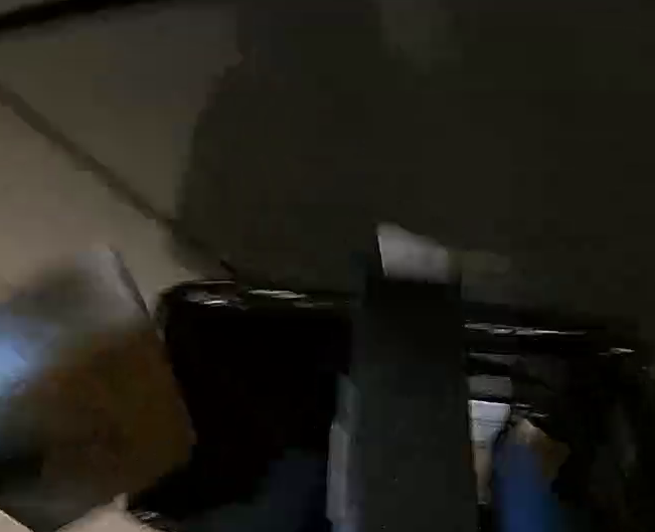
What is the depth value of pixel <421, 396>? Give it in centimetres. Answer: The depth is 10.4cm.
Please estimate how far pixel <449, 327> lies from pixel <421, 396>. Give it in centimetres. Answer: Approximately 1.9cm.
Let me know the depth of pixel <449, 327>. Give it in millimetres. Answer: 117mm from the camera.
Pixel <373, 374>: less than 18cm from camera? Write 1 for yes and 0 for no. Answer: 1
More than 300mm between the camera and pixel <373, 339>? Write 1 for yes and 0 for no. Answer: 0
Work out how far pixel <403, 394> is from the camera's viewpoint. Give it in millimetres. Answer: It's roughly 104mm from the lens.
